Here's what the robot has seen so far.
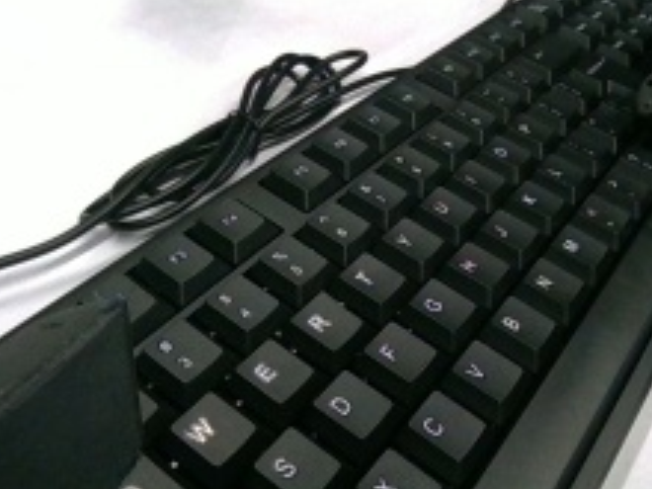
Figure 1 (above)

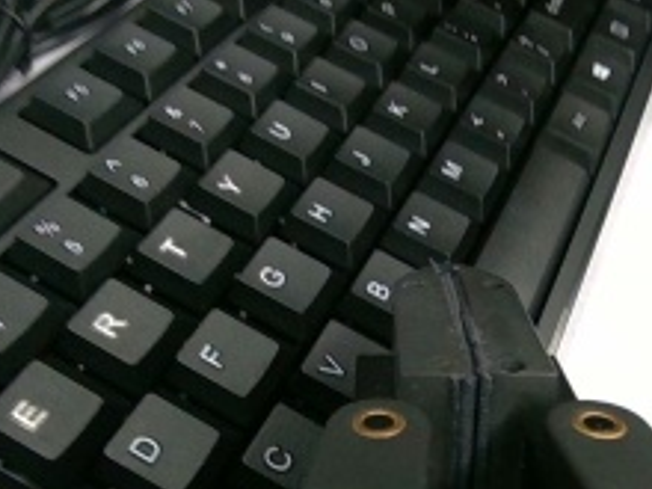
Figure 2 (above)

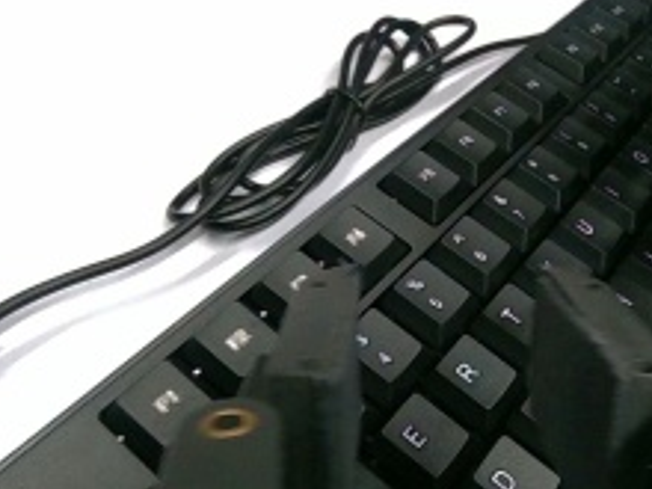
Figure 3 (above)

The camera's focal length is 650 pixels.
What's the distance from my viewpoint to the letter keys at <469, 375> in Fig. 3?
5.2 inches from the camera.
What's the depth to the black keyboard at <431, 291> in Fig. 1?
About 6.6 inches from the camera.
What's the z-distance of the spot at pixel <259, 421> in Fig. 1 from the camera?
Around 5.6 inches.
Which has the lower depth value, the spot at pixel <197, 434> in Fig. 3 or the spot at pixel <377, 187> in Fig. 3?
The spot at pixel <197, 434> in Fig. 3 is the nearer one.
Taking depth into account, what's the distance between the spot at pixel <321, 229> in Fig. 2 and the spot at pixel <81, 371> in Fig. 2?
Roughly 2.0 inches.
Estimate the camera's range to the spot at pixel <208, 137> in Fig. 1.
Its depth is about 9.0 inches.
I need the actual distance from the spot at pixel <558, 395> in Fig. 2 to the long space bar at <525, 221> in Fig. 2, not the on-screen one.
roughly 3.0 inches
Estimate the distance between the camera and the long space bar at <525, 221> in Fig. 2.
Around 5.6 inches.
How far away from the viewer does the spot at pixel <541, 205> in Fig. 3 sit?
Depth: 6.5 inches.
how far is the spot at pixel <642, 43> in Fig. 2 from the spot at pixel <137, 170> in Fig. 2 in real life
Just about 6.0 inches.
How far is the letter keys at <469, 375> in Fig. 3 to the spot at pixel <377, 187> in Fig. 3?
Close to 2.3 inches.
